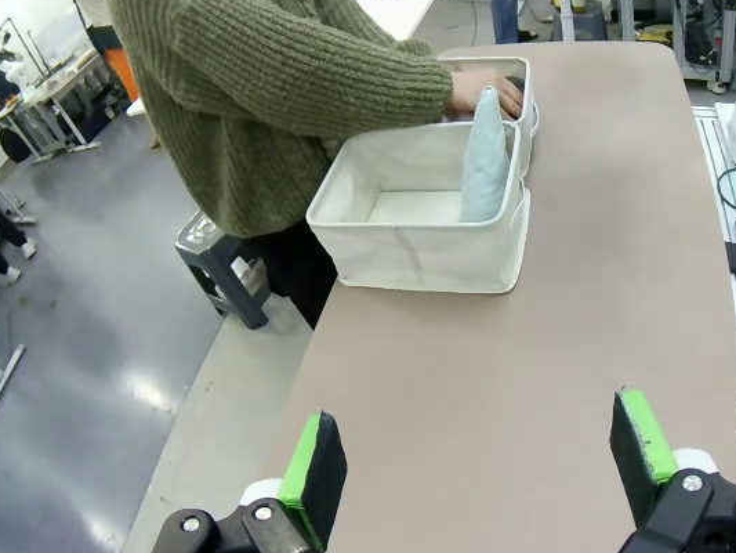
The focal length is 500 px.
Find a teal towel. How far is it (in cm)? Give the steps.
Pixel: (485, 166)
Endpoints: (466, 154), (508, 156)
Size in pixels = sqrt((508 - 466)^2 + (156 - 154)^2) = 42 px
Actual size ≈ 5.8 cm
Distance from the camera = focal length * actual size / size in pixels = 500 * 5.8 / 42 = 69.0 cm
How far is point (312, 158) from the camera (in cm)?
83.2
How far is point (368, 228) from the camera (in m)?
0.650
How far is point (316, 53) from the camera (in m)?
0.565
